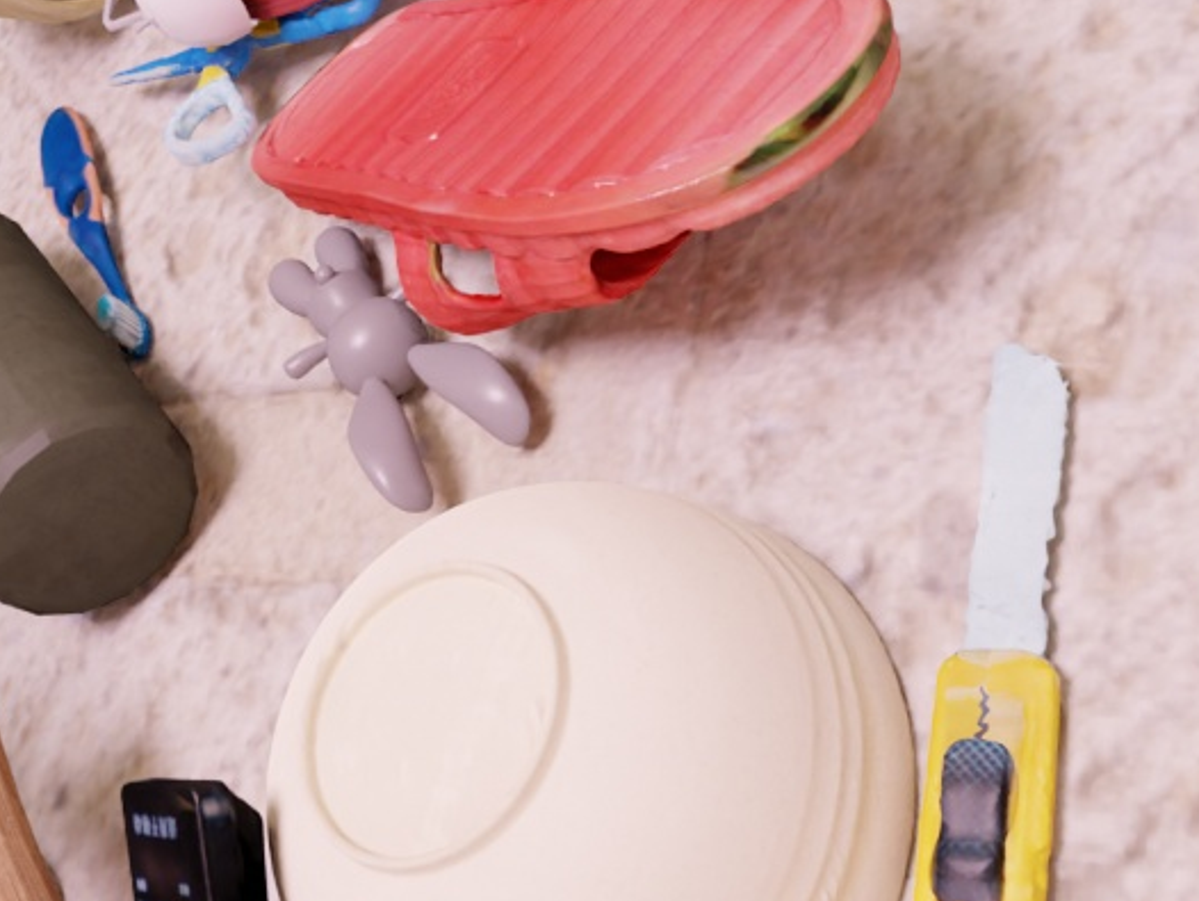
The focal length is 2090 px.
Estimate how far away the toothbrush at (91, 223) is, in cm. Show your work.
Opposite edges: (54, 109), (131, 357)
Real size across the view ≈ 8.7 cm
Apparent size = sqrt((131 - 54)^2 + (357 - 109)^2) = 260 px
Depth = focal length * real size / apparent size = 2090 * 8.7 / 260 = 69.9 cm
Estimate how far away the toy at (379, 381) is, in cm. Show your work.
Opposite edges: (341, 225), (511, 446)
Real size across the view ≈ 7.7 cm
Apparent size = sqrt((511 - 341)^2 + (446 - 225)^2) = 279 px
Depth = focal length * real size / apparent size = 2090 * 7.7 / 279 = 57.7 cm
